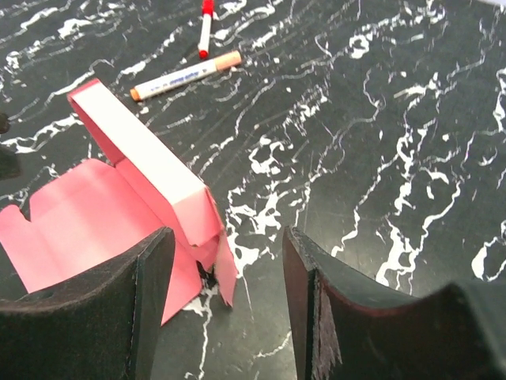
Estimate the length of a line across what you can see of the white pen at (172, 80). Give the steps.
Physical size: about 12.2 cm
Opposite edges: (131, 95), (239, 56)
Size in the image = sqrt((239 - 131)^2 + (95 - 56)^2) = 115 px
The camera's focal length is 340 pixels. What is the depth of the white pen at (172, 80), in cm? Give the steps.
Depth = focal length * physical size / size in the image = 340 * 12.2 / 115 = 36.1 cm
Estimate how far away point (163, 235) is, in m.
0.128
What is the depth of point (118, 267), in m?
0.096
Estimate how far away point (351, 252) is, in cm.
25.6
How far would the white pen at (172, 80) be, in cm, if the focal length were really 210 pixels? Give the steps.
Depth = focal length * physical size / size in the image = 210 * 12.2 / 115 = 22.3 cm
